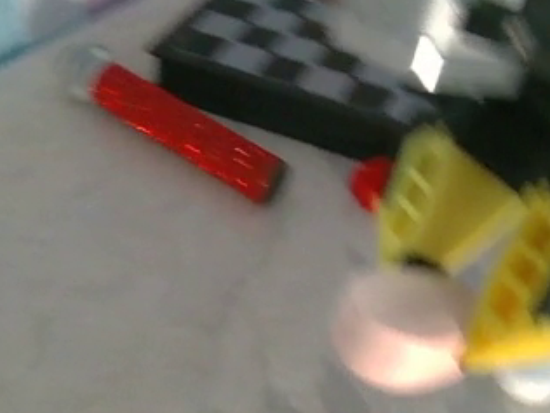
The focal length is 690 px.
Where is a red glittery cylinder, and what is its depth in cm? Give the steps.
Location: (122, 93)
Endpoints: (176, 153), (200, 112)
Size in pixels = √((200 − 176)² + (153 − 112)²) = 48 px
Real size ≈ 3.8 cm
Distance from the camera = focal length × real size ÷ size in pixels = 690 × 3.8 ÷ 48 = 54.6 cm
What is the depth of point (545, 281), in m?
0.20
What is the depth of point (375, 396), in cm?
43.0
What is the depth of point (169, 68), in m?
0.61
